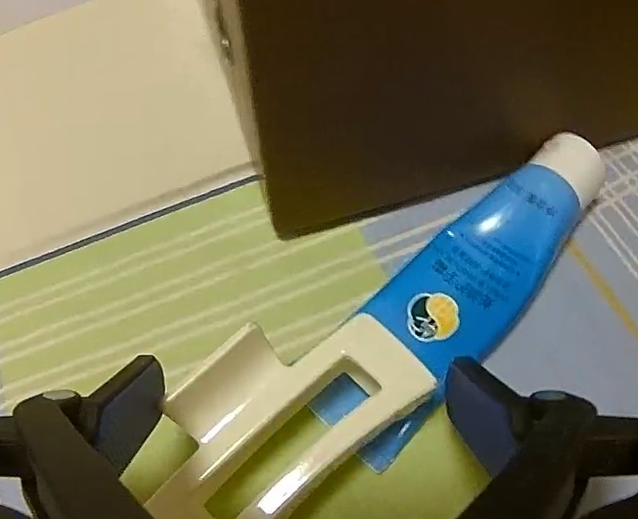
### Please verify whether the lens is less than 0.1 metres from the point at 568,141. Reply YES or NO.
NO

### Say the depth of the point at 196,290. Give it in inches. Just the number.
8.4

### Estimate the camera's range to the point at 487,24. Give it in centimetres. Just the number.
16.2

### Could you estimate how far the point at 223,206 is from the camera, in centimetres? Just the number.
23.2

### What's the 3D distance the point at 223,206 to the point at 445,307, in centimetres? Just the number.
9.6

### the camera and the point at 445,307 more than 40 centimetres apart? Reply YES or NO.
NO

